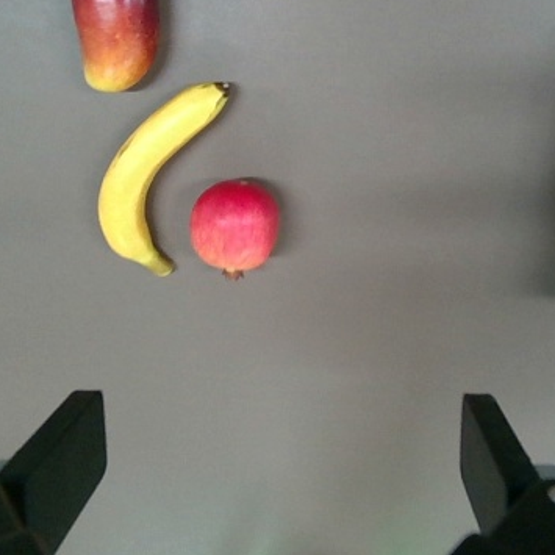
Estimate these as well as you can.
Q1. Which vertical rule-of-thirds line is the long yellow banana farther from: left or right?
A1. right

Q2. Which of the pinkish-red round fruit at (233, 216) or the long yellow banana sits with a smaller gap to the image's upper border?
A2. the long yellow banana

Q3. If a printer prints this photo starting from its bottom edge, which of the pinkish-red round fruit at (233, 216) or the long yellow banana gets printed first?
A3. the pinkish-red round fruit

